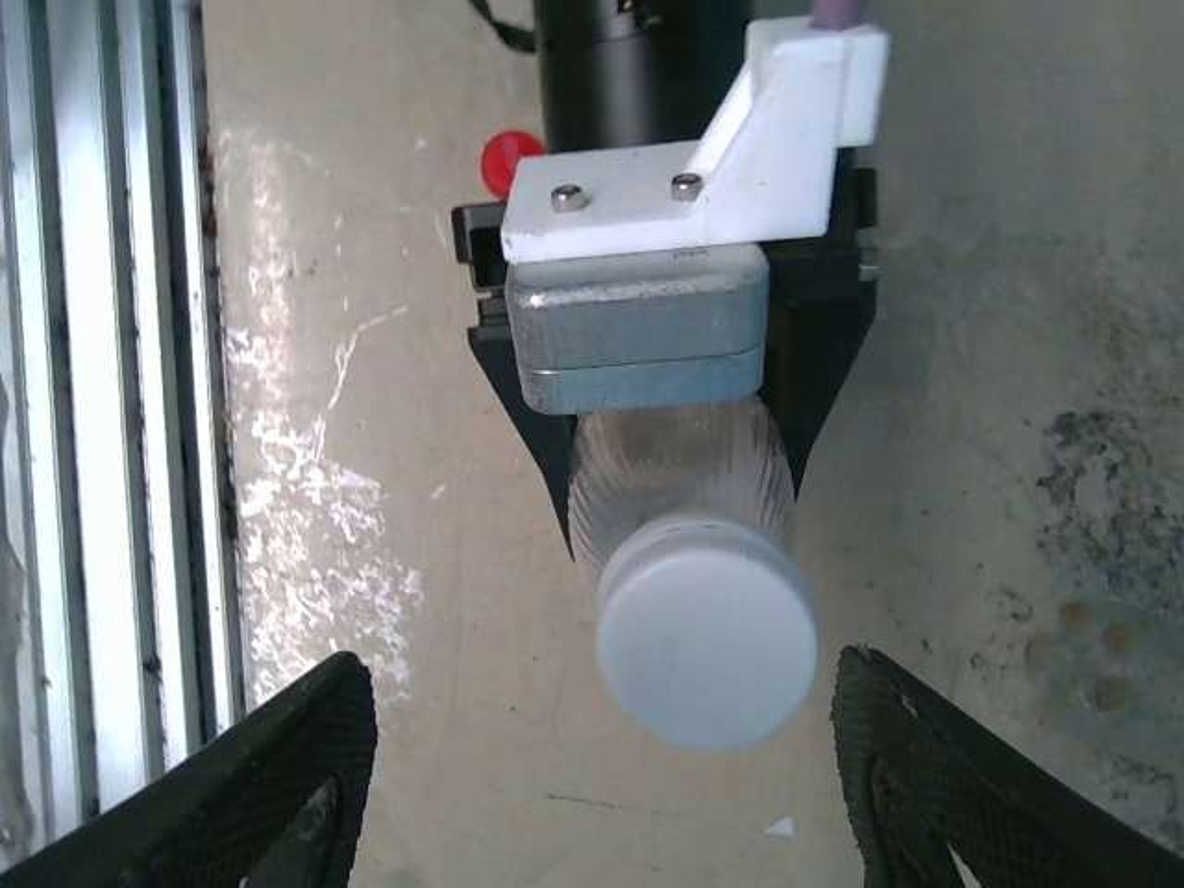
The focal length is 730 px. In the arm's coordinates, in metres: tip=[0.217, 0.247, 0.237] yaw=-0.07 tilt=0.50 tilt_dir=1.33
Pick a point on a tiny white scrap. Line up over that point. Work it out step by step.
Tiny white scrap: at (781, 827)
Spot straight below the gripper: (587, 629)
Error right in the image ~ 0.103 m
Error up in the image ~ -0.145 m
Image right, in the arm's axes = (cos(yaw), sin(yaw)) = (cos(-0.07), sin(-0.07)) = (0.998, -0.070)
Image up, in the arm's axes = (-sin(yaw), cos(yaw)) = (0.070, 0.998)
Move = error right * image right + error up * image up = 0.103 * (0.998, -0.070) + (-0.145) * (0.070, 0.998) = (0.093, -0.152) m
Target = tip + move = (0.217, 0.247) + (0.093, -0.152) = (0.310, 0.095) m
Length of the move = sqrt(0.093**2 + (-0.152)**2) = 0.178 m
Lined up already (within 0.02 m)? 0.178 >= 0.02, so no
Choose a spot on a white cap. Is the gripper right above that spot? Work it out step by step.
White cap: at (705, 641)
Spot straight below the gripper: (587, 629)
Error right in the image ~ 0.020 m
Error up in the image ~ -0.003 m
Image right, in the arm's axes = (cos(yaw), sin(yaw)) = (cos(-0.07), sin(-0.07)) = (0.998, -0.070)
Image up, in the arm's axes = (-sin(yaw), cos(yaw)) = (0.070, 0.998)
Move = error right * image right + error up * image up = 0.020 * (0.998, -0.070) + (-0.003) * (0.070, 0.998) = (0.020, -0.004) m
Target = tip + move = (0.217, 0.247) + (0.020, -0.004) = (0.237, 0.243) m
Length of the move = sqrt(0.020**2 + (-0.004)**2) = 0.02040 m
Lined up (within 0.02 m)? 0.02040 >= 0.02, so no
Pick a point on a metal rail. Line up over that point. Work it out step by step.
Metal rail: at (93, 370)
Spot straight below the gripper: (587, 629)
Error right in the image ~ -0.203 m
Error up in the image ~ 0.066 m
Image right, in the arm's axes = (cos(yaw), sin(yaw)) = (cos(-0.07), sin(-0.07)) = (0.998, -0.070)
Image up, in the arm's axes = (-sin(yaw), cos(yaw)) = (0.070, 0.998)
Move = error right * image right + error up * image up = -0.203 * (0.998, -0.070) + 0.066 * (0.070, 0.998) = (-0.198, 0.080) m
Target = tip + move = (0.217, 0.247) + (-0.198, 0.080) = (0.019, 0.327) m
Length of the move = sqrt((-0.198)**2 + 0.080**2) = 0.214 m
Lined up already (within 0.02 m)? 0.214 >= 0.02, so no
